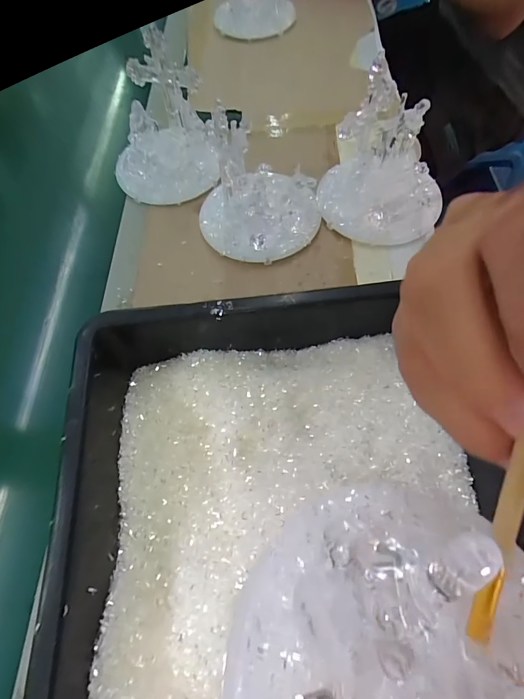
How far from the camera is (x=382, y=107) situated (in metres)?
0.349

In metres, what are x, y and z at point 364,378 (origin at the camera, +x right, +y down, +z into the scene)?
(0.079, 0.022, 0.287)

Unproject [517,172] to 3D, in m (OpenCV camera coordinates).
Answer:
(0.637, -0.443, 0.924)

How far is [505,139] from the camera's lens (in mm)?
779

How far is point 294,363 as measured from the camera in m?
0.294

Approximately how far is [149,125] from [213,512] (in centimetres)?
42.8

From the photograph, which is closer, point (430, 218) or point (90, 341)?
point (90, 341)

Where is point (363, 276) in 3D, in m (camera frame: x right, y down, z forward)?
(0.105, -0.075, 0.382)

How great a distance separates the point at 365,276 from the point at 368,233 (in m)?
0.044

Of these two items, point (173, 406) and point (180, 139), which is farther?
point (180, 139)

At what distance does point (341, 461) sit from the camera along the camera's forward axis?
26.9 cm

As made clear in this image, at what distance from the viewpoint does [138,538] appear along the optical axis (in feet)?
0.814

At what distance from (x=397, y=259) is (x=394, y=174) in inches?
4.00

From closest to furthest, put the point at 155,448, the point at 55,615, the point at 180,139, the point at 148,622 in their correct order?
the point at 55,615 < the point at 148,622 < the point at 155,448 < the point at 180,139

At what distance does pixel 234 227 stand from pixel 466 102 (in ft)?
1.840

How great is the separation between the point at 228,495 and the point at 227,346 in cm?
11.0

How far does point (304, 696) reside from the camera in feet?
0.386

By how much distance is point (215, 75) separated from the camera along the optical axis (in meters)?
0.698

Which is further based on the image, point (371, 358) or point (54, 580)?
point (371, 358)

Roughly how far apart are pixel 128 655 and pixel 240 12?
2.684ft

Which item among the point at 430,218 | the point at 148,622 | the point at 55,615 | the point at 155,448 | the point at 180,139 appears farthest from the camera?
the point at 180,139

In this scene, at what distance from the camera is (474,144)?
0.762m

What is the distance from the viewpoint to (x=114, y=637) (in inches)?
8.23
